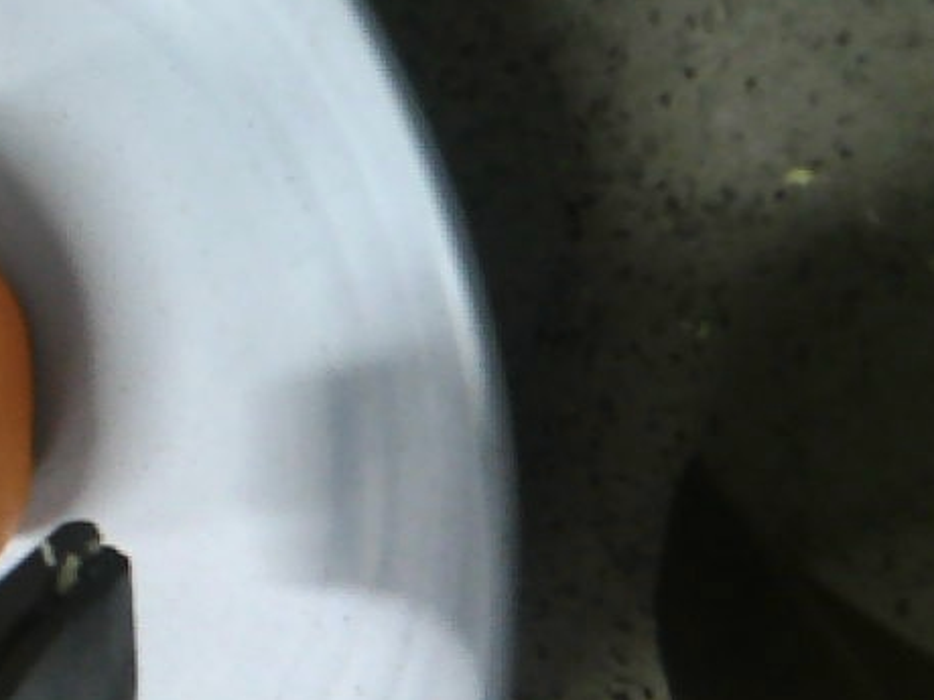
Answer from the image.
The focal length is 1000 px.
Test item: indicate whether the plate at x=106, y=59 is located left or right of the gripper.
left
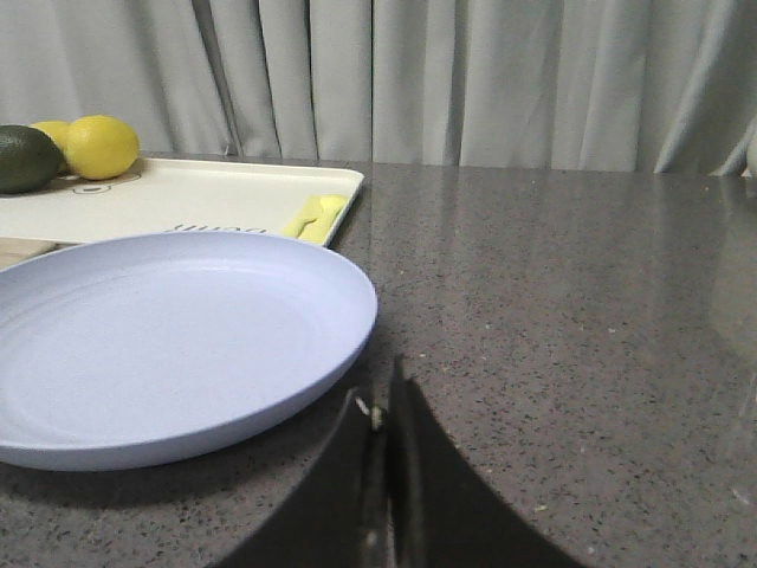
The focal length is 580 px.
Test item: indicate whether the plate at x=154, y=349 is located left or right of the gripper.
left
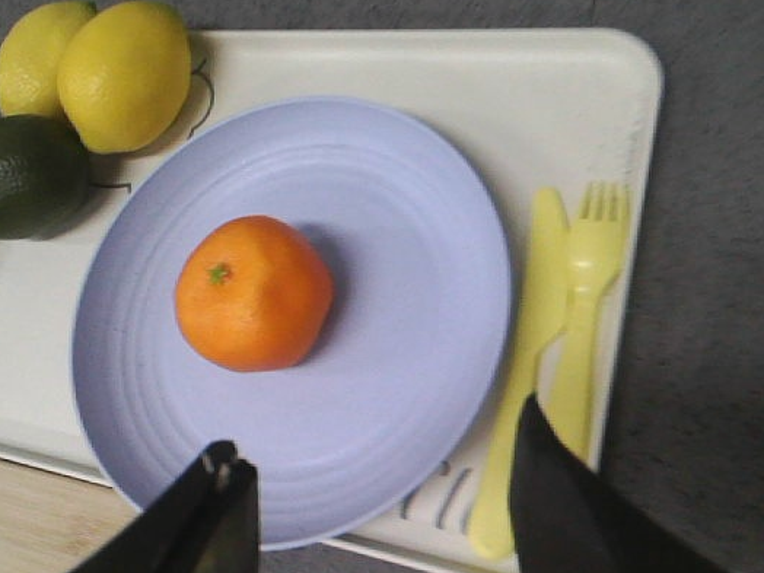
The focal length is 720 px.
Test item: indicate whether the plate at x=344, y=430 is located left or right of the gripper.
left
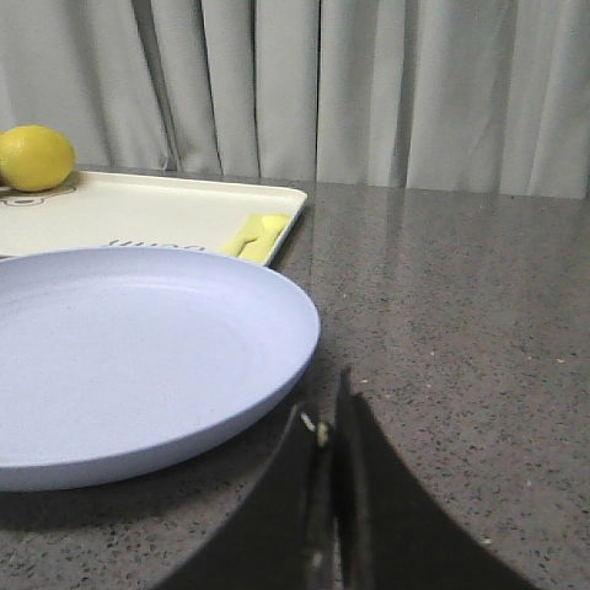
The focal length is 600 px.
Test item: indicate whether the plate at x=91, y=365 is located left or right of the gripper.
left
